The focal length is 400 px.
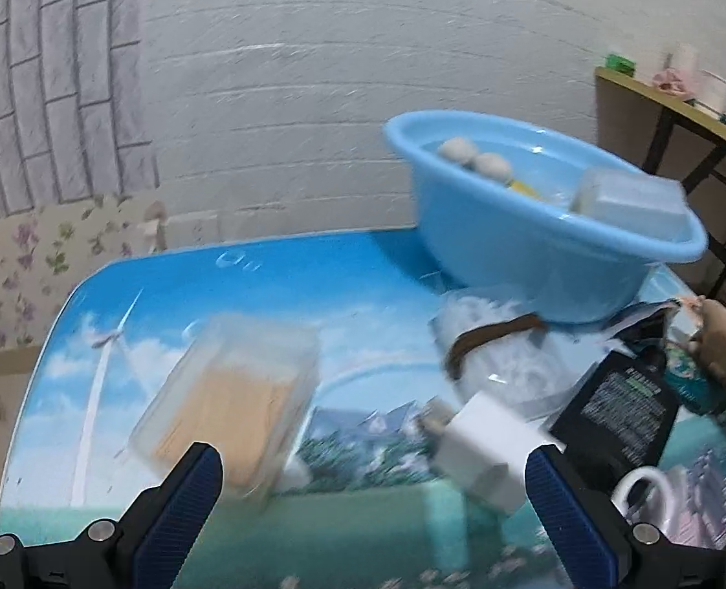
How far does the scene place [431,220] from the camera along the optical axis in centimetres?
25.9

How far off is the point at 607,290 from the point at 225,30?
2.101 ft

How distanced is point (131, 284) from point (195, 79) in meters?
0.467

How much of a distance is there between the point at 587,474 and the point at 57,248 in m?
0.924

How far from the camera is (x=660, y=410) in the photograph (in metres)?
0.166

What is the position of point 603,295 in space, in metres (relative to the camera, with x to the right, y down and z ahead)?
(0.151, -0.003, 0.218)

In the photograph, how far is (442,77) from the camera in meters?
0.644

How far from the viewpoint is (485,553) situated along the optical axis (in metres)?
0.132

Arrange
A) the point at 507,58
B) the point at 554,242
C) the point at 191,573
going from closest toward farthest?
the point at 191,573 < the point at 554,242 < the point at 507,58

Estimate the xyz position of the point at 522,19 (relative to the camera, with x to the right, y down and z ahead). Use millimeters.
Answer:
(293, -532, 578)

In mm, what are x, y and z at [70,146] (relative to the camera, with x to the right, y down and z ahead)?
(-530, -287, 545)

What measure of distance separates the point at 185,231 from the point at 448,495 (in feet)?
2.369

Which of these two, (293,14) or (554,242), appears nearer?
(554,242)

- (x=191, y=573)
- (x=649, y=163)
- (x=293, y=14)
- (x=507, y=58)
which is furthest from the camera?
(x=649, y=163)

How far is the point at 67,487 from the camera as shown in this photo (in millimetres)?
137

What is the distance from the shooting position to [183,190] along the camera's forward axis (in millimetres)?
673

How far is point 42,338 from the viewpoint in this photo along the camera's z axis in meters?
0.770

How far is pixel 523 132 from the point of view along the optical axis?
1.166ft

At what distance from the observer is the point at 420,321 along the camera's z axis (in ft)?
0.808

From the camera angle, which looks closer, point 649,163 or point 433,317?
point 433,317

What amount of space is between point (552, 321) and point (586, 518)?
7.85 inches

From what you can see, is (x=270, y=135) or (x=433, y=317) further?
(x=270, y=135)

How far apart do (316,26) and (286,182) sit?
11.69 inches
